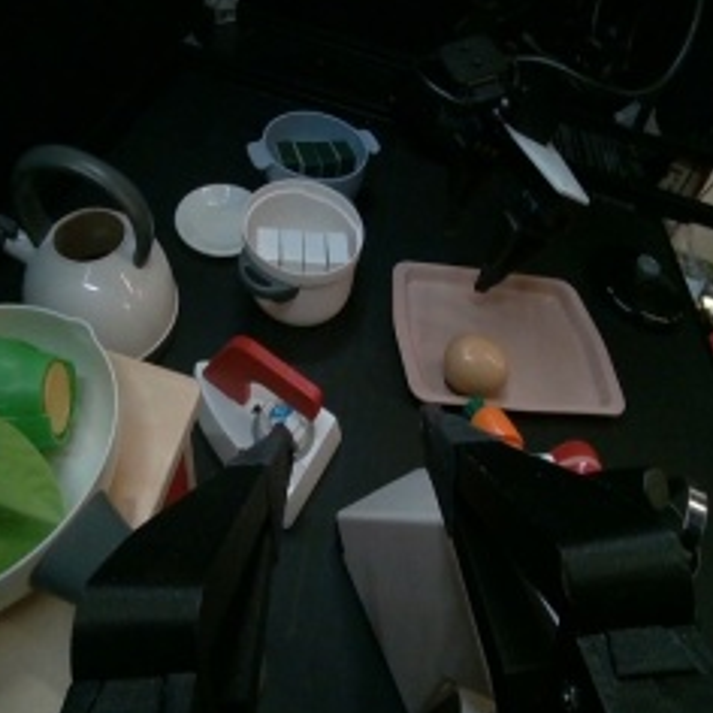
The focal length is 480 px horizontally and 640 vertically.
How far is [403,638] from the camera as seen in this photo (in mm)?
257

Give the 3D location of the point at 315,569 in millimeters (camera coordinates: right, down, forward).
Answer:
(-28, 111, 327)

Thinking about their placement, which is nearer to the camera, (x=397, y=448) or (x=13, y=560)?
(x=13, y=560)

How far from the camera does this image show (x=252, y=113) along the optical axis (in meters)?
0.633

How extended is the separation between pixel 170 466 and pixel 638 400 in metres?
0.443

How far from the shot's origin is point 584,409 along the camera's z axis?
437 mm

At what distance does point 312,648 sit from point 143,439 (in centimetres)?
15.7

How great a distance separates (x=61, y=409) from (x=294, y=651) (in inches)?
7.01

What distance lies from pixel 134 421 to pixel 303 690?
163 mm

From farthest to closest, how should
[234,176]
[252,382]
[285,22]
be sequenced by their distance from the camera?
[285,22] > [234,176] > [252,382]

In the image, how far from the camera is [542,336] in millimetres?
490

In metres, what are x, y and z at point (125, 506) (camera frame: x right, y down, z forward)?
(-0.096, 0.047, 0.195)

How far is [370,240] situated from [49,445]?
1.262 ft

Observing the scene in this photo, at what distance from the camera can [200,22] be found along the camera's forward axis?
77.7cm

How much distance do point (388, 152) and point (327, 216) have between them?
19.8 centimetres

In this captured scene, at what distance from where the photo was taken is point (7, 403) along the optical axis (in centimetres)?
18.9

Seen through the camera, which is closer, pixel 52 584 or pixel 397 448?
pixel 52 584

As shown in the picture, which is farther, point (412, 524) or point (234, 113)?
point (234, 113)

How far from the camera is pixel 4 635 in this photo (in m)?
0.173

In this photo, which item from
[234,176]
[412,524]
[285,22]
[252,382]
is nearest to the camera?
[412,524]

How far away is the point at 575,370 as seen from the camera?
473mm

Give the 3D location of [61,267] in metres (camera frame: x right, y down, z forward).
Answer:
(-0.219, -0.050, 0.346)

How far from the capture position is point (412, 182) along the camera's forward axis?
604mm
